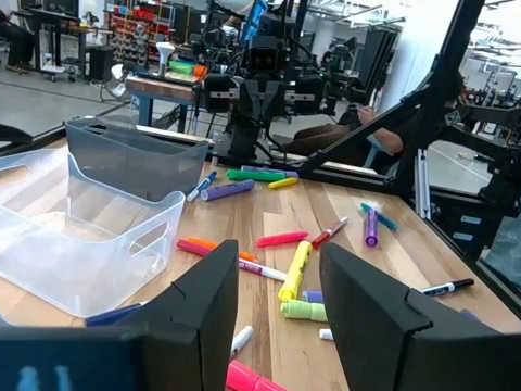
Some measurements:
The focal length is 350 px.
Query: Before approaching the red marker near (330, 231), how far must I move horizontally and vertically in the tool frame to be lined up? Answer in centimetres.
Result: The gripper should go 10 cm right and 17 cm down.
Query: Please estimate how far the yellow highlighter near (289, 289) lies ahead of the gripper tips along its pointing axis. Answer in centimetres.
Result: Still 22 cm.
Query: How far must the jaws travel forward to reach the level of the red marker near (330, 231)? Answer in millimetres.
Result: Estimated 382 mm.
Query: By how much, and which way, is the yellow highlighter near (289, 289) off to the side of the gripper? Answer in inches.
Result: 1 in right, approximately.
